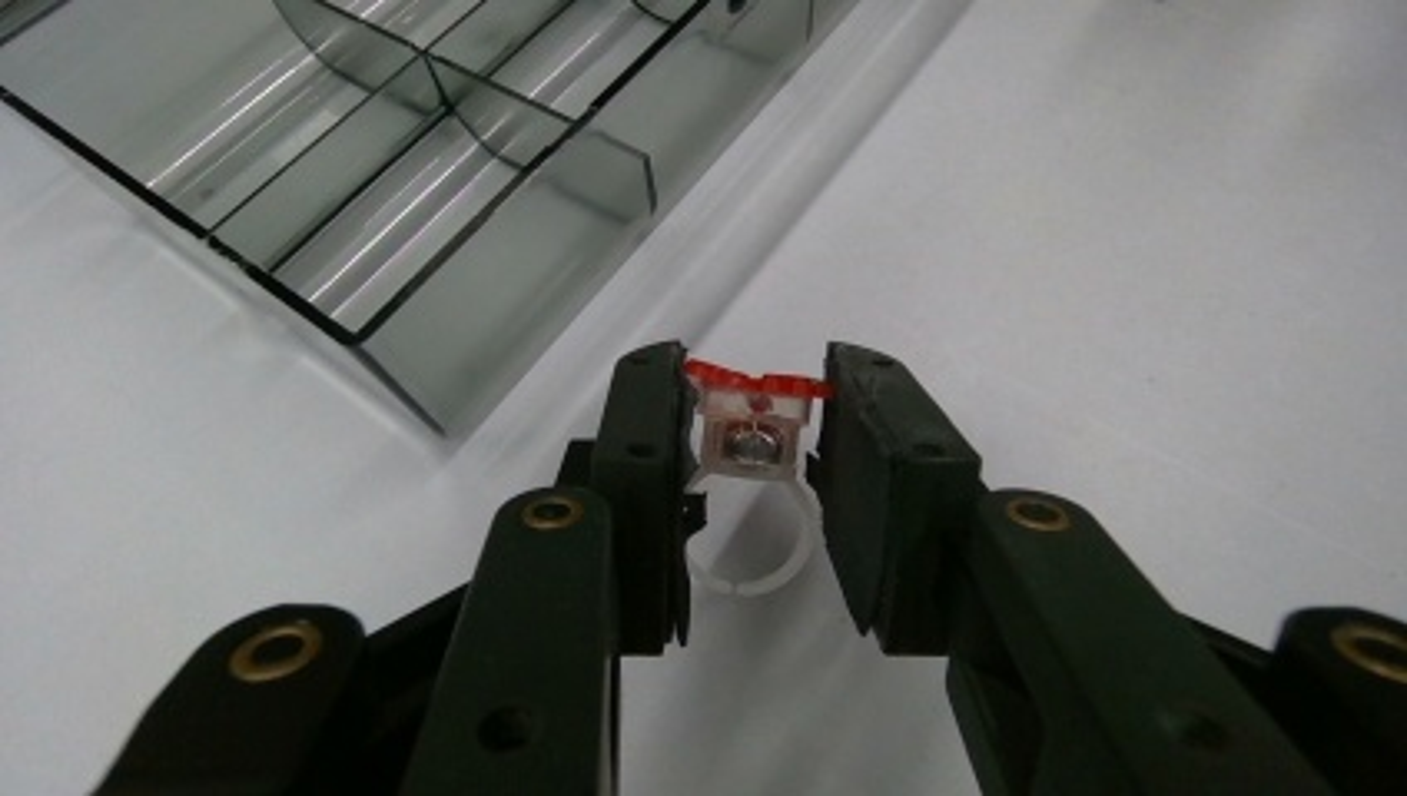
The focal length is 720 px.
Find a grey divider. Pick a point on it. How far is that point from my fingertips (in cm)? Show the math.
Where the fingertips would meet: pixel (768, 411), depth ≈ 11.2 cm
Grey divider: pixel (456, 346), depth ≈ 11.7 cm
Forward = object depth - fingertip depth = 11.7 - 11.2 = 0.5 cm
Right of the fingertips ≈ -5.0 cm
Down from the fingertips ≈ -1.0 cm
Straight-line distance = √(forward² + right² + down²) = √(0.5² + (-5.0)² + (-1.0)²) = 5.1 cm
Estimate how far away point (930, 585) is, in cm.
7.9
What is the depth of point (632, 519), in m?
0.077
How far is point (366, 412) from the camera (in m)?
0.144
